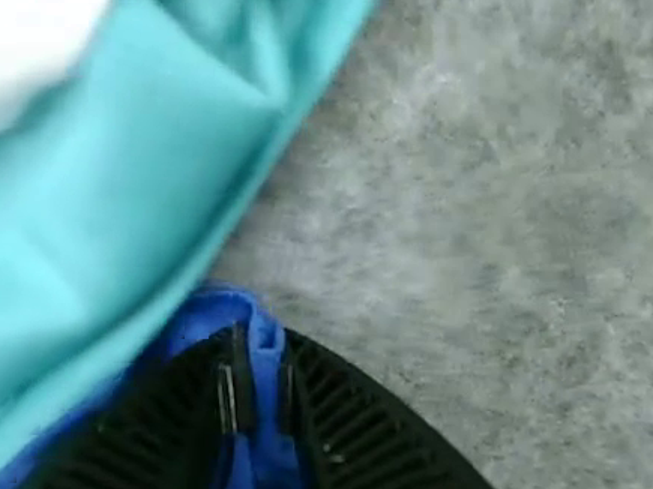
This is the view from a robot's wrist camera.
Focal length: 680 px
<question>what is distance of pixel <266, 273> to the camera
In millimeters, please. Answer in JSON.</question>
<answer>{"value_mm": 126}</answer>
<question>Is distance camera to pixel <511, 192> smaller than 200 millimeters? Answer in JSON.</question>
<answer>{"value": true}</answer>
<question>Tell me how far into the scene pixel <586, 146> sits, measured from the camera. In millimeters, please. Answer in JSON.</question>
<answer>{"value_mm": 134}</answer>
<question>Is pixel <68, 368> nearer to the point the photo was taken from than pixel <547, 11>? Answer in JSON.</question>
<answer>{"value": true}</answer>
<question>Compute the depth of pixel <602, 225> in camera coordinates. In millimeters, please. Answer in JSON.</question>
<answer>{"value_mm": 138}</answer>
